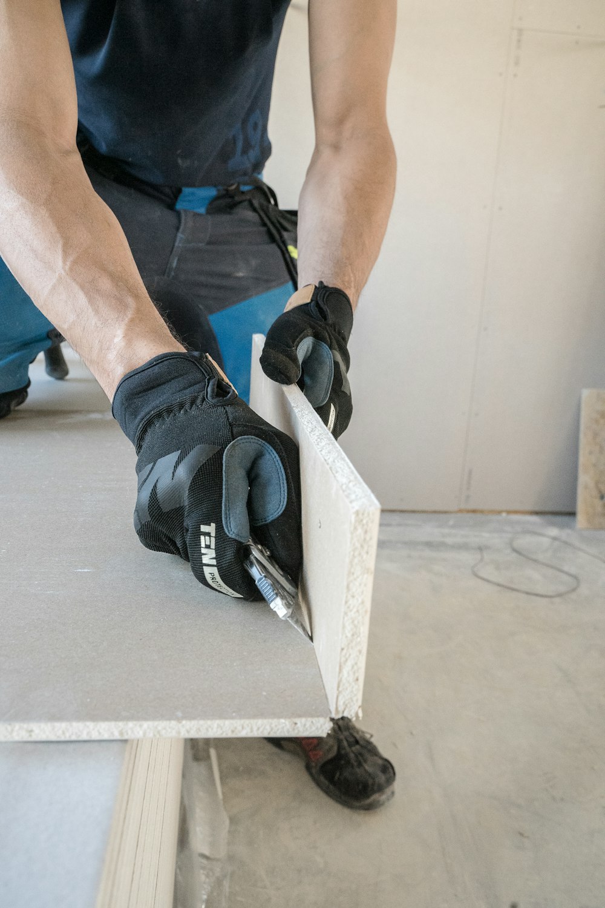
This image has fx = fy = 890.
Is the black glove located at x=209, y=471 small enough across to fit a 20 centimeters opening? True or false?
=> true
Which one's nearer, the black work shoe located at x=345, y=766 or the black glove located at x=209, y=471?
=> the black glove
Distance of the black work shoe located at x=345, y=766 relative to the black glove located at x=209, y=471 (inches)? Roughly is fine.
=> 23 inches
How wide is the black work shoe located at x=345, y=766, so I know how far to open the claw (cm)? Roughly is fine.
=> 9 centimeters
